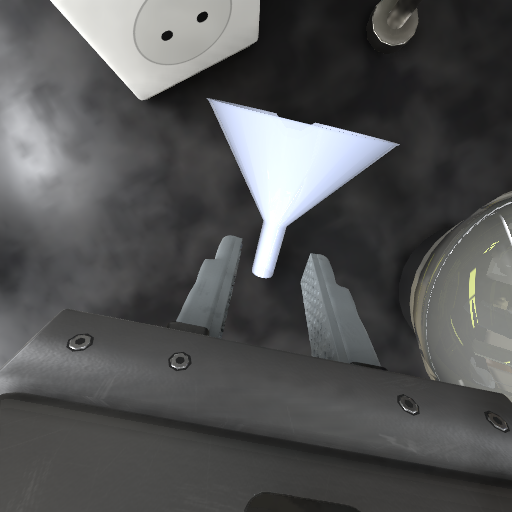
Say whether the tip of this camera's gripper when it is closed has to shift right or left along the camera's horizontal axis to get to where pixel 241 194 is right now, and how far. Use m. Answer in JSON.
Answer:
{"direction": "left", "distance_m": 0.020}

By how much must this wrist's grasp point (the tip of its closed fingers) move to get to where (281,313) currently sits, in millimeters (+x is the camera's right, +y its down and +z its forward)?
(11, 43, 61)

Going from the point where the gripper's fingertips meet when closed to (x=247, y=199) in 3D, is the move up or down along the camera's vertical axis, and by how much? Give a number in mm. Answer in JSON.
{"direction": "up", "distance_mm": 45}

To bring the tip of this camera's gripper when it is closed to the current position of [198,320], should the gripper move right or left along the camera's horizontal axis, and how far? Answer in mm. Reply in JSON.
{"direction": "left", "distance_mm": 27}

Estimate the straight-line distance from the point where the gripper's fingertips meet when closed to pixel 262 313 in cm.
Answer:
7.4

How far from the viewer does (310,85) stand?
7.61 inches

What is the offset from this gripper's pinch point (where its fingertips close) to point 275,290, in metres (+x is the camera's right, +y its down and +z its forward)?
(0.006, 0.024, 0.059)

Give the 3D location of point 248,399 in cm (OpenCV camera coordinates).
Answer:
(-0.1, 2.8, 5.3)

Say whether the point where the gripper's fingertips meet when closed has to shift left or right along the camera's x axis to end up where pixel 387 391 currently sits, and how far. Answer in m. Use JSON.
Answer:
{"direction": "right", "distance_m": 0.020}

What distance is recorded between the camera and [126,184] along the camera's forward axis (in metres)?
0.199

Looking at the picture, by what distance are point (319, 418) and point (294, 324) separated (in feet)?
0.542

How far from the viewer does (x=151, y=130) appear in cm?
19.4

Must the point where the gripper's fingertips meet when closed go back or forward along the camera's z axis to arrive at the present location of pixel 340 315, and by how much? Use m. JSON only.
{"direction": "back", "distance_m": 0.049}

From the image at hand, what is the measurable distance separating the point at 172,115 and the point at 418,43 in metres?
0.181

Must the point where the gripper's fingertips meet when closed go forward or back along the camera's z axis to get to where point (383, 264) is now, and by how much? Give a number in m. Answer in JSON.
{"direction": "forward", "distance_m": 0.058}

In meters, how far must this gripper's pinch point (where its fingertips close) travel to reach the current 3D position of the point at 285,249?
0.057

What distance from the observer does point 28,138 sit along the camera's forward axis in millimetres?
193

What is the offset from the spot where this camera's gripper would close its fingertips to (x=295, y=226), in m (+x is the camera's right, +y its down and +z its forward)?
(0.021, -0.025, 0.053)

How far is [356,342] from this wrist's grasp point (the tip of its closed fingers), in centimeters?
7.1
